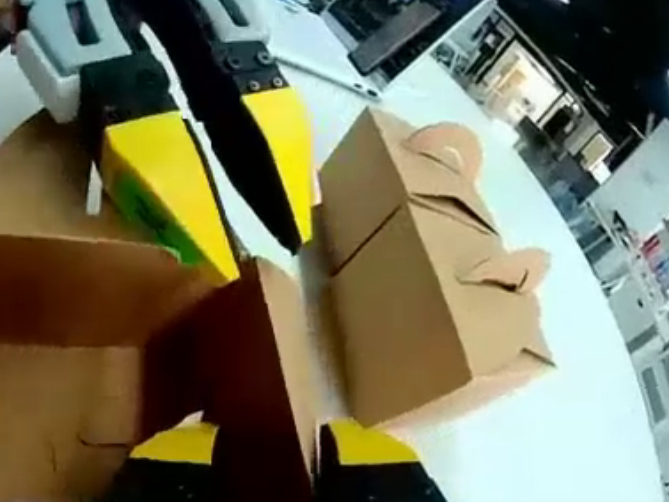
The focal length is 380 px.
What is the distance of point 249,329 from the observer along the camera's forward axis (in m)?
0.11

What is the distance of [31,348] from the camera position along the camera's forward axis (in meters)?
0.11

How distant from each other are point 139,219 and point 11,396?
95 mm

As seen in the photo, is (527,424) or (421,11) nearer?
(527,424)

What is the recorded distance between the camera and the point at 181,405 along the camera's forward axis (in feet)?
0.40

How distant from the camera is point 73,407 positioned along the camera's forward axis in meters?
0.11

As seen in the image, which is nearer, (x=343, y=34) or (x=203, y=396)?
(x=203, y=396)

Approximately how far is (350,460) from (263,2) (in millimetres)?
736

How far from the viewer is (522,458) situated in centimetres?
25.1

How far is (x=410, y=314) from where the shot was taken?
0.568 ft

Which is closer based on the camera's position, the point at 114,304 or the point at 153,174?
the point at 153,174

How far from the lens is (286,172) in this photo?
0.336ft

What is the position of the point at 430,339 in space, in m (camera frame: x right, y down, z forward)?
(0.043, 0.039, 0.159)

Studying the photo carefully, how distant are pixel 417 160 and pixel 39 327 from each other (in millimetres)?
220

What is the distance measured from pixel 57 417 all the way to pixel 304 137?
13.6 cm

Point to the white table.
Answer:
(590,440)

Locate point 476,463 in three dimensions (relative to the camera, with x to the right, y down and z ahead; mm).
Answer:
(106, 148, 221)

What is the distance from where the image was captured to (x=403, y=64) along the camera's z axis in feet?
1.59
